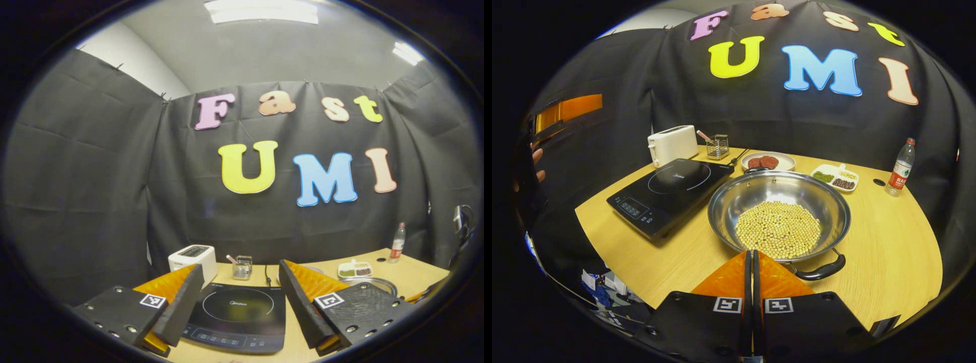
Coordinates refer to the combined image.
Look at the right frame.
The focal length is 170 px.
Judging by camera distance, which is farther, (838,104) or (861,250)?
(838,104)

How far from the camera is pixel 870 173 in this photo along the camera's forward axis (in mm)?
493

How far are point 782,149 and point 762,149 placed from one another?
10.7 cm

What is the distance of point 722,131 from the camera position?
851 millimetres

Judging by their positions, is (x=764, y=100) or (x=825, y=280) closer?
(x=825, y=280)

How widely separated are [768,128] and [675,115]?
0.595 m

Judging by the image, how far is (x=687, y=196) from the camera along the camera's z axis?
36.5 centimetres

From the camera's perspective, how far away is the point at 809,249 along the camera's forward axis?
245 millimetres

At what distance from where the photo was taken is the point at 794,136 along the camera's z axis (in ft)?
2.254

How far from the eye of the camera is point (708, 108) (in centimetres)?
81.2

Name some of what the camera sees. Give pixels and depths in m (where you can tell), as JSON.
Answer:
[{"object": "steel pot", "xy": [752, 195], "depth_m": 0.394}, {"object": "bottle", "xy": [900, 169]}, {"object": "wire utensil holder", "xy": [717, 146]}, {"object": "black induction cooktop", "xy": [671, 195], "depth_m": 0.372}, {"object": "white toaster", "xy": [673, 143], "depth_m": 0.616}, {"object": "sectioned dish", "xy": [835, 178], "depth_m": 0.462}]

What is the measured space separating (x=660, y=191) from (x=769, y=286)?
0.373m

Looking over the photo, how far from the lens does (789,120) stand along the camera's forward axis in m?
0.663

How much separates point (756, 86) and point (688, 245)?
76.8 centimetres

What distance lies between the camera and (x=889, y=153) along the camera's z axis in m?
0.471

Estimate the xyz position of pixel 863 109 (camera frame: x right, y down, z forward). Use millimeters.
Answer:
(538, -361, 459)

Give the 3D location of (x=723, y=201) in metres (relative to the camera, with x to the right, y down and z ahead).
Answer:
(-0.021, 0.048, 0.345)

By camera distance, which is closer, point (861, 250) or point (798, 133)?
point (861, 250)
